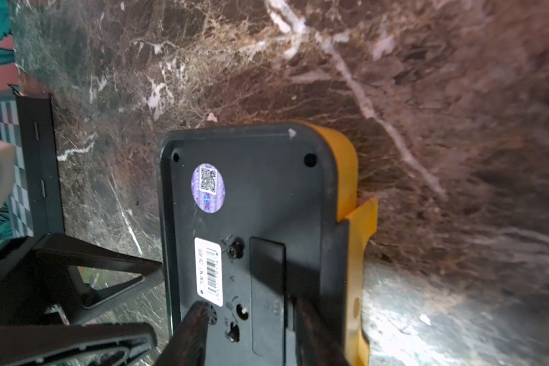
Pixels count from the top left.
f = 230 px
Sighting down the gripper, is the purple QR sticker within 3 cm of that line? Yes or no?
no

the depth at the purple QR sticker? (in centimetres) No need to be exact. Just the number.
11

